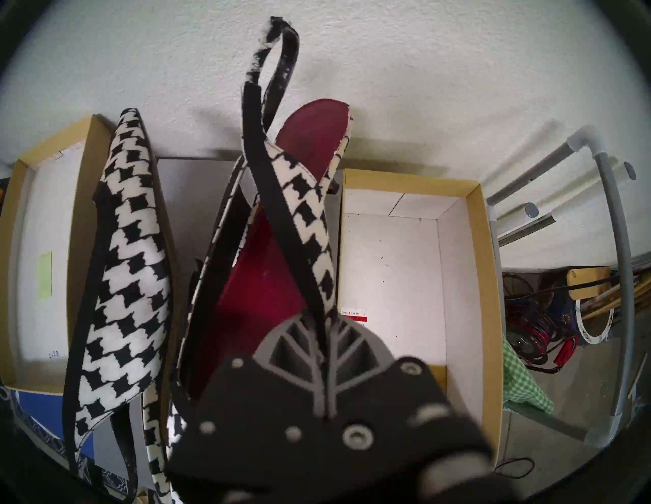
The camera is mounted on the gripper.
Please determine how far apart the point at (388, 55) and the point at (309, 390) are. Give it in m. Digits only. 0.224
Check which of the point at (388, 55) and the point at (122, 145) is farther from the camera. point at (388, 55)
Depth estimate for the point at (174, 151), please. Give it in m. Digits only. 0.304
whether the point at (423, 46) is farther from the viewer than the point at (105, 124)
Write 1 for yes and 0 for no. 0
how far away is the point at (455, 152) from the camera in this shot
Give it in m. Digits only. 0.283
distance the point at (122, 145) and the point at (105, 124)
Give it in m. Digits only. 0.204
What distance is the point at (309, 390) from the camera at (m)? Digits only. 0.067
